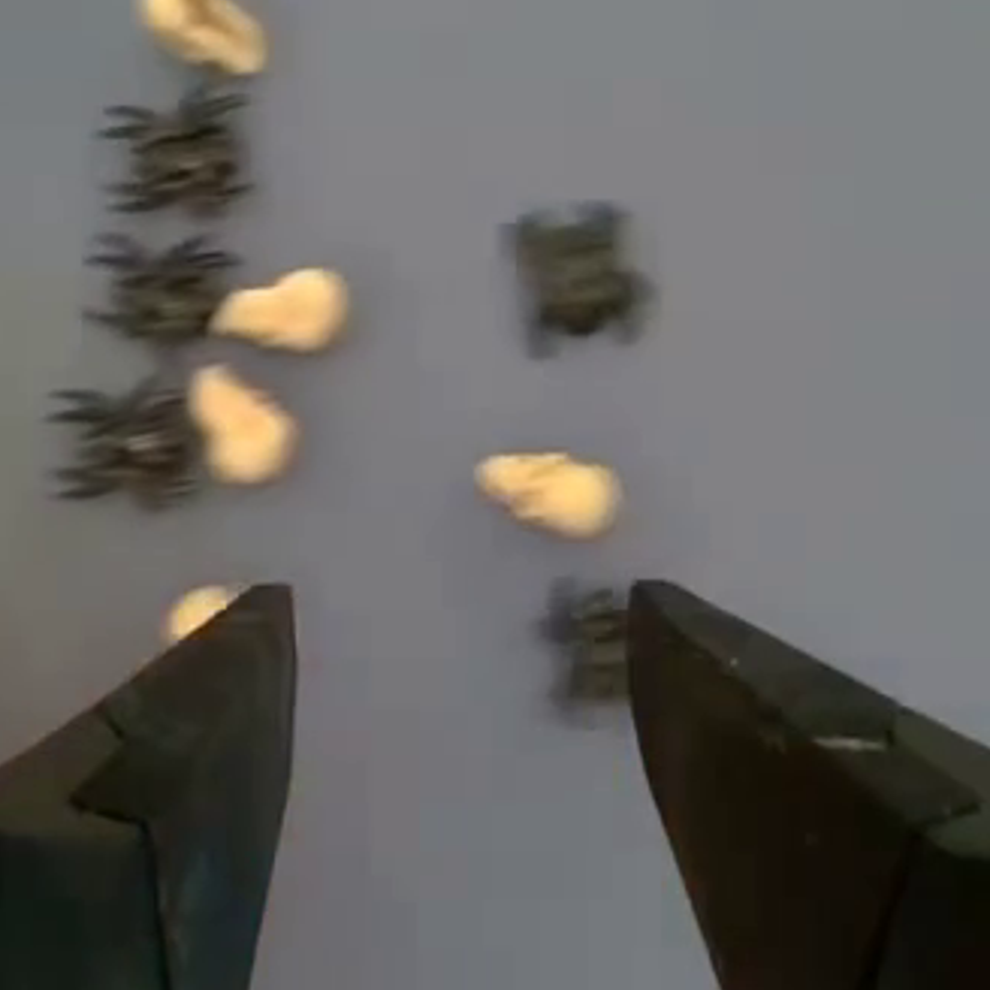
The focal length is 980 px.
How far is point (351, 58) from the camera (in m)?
0.21
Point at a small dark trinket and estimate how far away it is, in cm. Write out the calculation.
Position in the image: (584, 285)
Edge pixels: (568, 211), (592, 333)
Span in pixels = sqrt((592 - 568)**2 + (333 - 211)**2) = 124 px
True span ~ 2.6 cm
Distance from the camera = focal length * true span / span in pixels = 980 * 2.6 / 124 = 20.5 cm
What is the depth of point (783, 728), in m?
0.07
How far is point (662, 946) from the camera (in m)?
0.20
